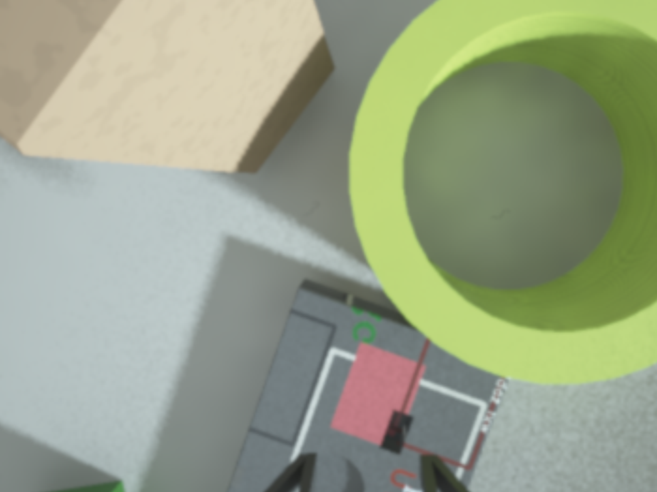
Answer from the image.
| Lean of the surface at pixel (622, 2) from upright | 90 deg |
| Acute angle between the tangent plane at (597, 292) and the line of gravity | 0 deg |
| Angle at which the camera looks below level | 81 deg |
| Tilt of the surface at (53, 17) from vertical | 90 deg |
